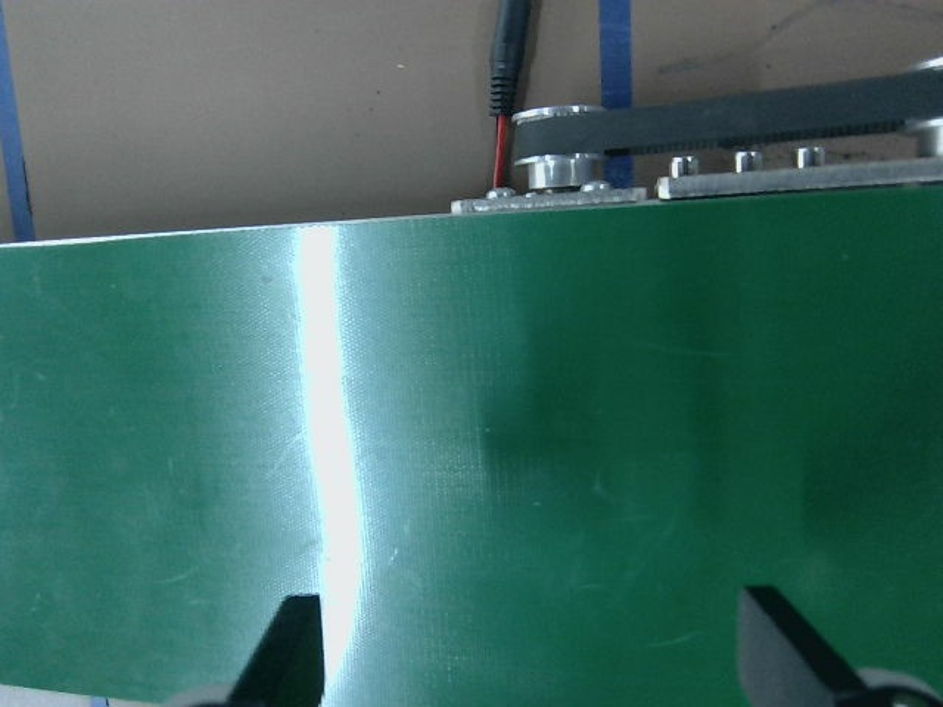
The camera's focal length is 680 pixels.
(1) In the wrist camera image, what side-to-side and up-down translation aligns the tool tip with the green belt near column 619, row 444?
Solution: The move is 26 mm right and 33 mm up.
(2) How far in front of the end effector tip, along its axis, is the green belt near column 619, row 444?
Solution: Around 22 mm to go.
